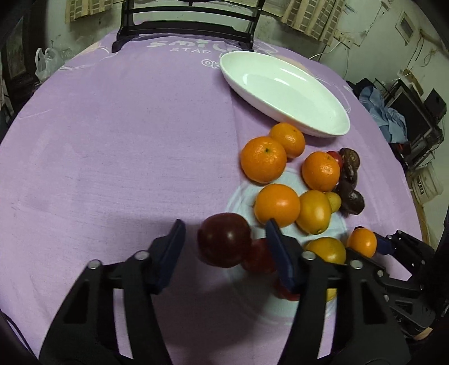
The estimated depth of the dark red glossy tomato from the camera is 9.9 cm.
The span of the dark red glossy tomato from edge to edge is 3.5 cm.
